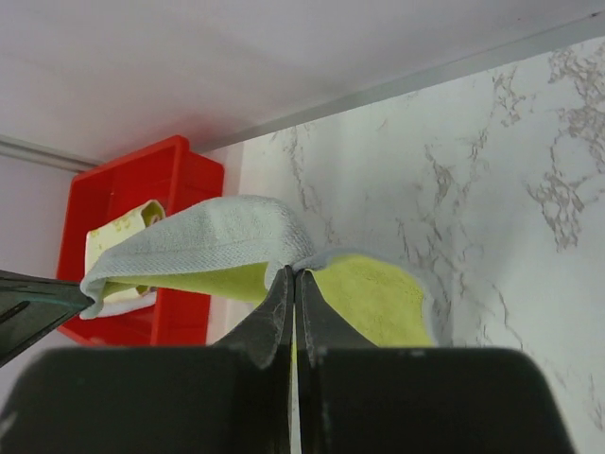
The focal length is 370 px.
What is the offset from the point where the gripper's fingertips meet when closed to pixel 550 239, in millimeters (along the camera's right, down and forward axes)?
(165, -13, 89)

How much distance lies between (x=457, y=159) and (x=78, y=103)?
0.443 metres

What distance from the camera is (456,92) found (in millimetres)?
297

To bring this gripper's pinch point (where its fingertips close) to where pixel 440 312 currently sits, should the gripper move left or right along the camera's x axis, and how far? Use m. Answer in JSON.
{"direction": "right", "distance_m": 0.108}

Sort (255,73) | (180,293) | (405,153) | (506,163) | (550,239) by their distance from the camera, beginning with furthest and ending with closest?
(180,293)
(255,73)
(405,153)
(506,163)
(550,239)

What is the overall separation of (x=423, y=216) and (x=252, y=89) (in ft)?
0.703

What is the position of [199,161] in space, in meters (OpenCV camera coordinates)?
(-0.127, -0.084, 0.464)

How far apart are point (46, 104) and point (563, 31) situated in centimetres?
55.1

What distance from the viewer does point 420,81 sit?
0.322 m

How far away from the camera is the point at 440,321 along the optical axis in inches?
10.96

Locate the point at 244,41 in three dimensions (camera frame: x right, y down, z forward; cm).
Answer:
(-4.6, -15.3, 30.0)

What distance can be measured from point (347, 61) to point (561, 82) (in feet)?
0.522

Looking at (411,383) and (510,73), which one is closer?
(411,383)

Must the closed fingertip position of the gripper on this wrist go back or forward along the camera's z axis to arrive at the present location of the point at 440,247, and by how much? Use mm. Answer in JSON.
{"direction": "forward", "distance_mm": 138}

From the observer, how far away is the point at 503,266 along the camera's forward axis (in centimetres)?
25.4

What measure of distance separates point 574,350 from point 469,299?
0.067m

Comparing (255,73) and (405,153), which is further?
(255,73)

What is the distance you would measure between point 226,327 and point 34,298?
0.797 ft

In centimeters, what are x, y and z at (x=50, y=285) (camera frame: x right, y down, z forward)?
(-16.1, 3.7, 23.5)

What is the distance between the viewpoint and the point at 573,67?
245 millimetres

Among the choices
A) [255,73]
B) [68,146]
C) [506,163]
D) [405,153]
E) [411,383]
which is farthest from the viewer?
[68,146]

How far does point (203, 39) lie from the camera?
0.302 metres

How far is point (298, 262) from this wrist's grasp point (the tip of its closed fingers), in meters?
0.007

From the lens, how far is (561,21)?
0.813 feet

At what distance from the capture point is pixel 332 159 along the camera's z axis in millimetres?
376

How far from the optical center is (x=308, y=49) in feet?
0.996

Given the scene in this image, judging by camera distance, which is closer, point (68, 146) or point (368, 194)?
point (368, 194)
